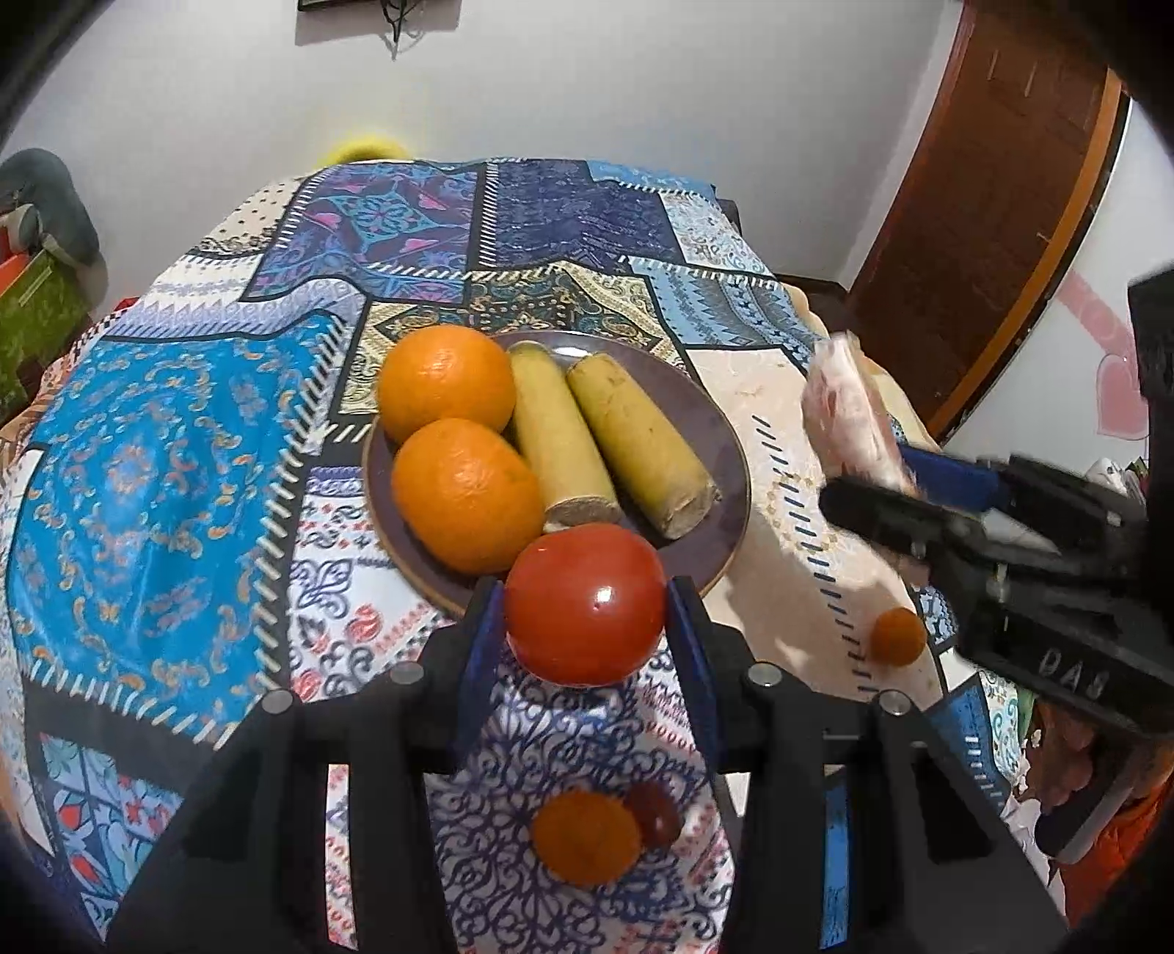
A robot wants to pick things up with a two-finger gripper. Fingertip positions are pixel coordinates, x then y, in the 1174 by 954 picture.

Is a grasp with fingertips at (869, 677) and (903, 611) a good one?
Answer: Yes

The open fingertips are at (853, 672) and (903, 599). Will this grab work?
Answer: Yes

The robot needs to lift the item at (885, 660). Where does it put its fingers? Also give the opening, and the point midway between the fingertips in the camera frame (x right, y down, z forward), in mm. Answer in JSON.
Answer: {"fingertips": [[852, 612], [916, 680]], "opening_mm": 63, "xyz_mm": [162, 95, 193]}

